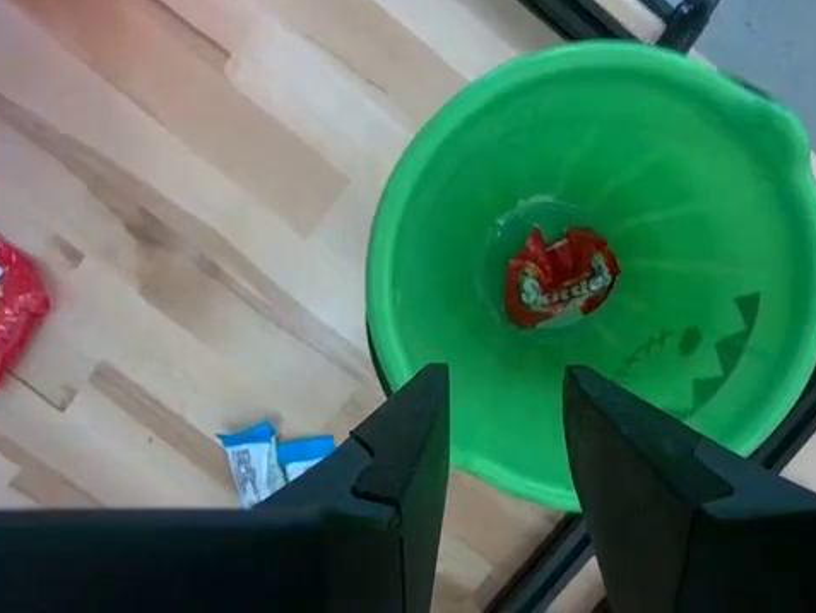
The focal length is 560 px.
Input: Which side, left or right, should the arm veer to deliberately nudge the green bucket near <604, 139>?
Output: right
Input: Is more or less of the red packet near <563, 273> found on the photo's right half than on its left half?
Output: more
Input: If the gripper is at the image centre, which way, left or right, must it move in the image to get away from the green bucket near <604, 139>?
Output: left
